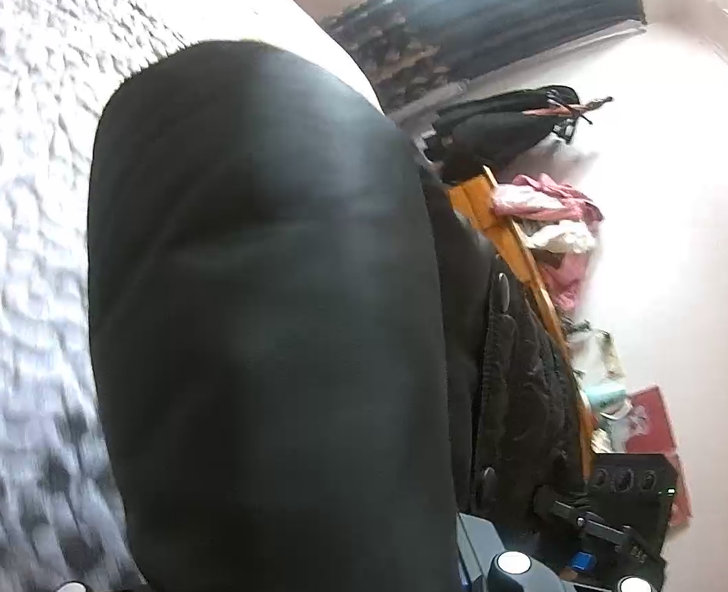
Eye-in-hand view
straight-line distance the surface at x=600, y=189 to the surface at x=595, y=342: 1.01 m
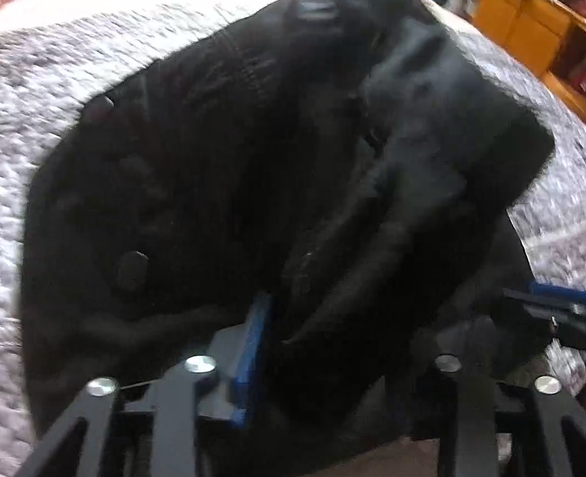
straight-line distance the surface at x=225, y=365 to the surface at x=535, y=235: 0.34 m
